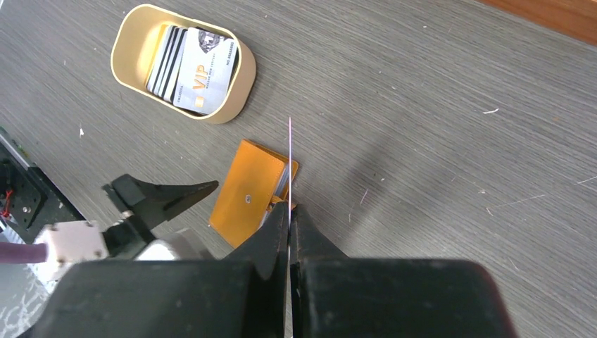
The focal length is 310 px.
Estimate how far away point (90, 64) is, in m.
0.46
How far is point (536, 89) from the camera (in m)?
0.26
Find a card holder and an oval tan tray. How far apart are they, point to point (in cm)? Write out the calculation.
Card holder: at (255, 172), depth ≈ 31.3 cm
Oval tan tray: at (133, 49), depth ≈ 39.9 cm
Difference in the image plane ≈ 23.8 cm
Depth difference = 39.9 − 31.3 = 8.6 cm
Total distance = √(difference in the image plane² + depth difference²) = √(23.8² + 8.6²) = 25.3 cm
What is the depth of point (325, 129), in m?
0.32
